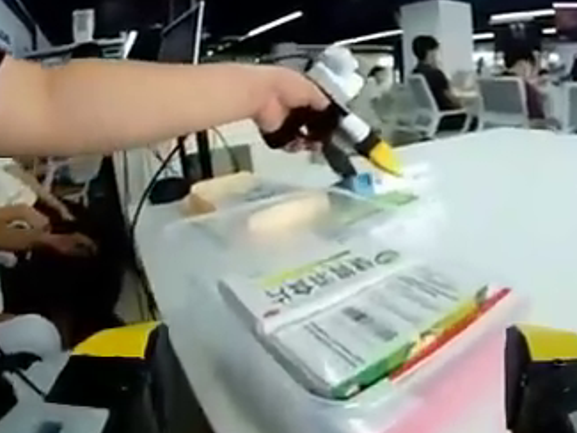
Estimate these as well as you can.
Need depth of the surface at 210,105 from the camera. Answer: Maybe 38.7 cm.
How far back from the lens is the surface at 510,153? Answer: Its depth is about 74.8 cm.
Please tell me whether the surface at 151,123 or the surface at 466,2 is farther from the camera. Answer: Probably the surface at 466,2.
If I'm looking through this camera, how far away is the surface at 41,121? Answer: It's about 30.7 cm away.
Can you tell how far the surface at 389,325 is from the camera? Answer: Somewhere near 17.8 cm.
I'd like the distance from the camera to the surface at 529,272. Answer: Estimated at 28.3 cm.
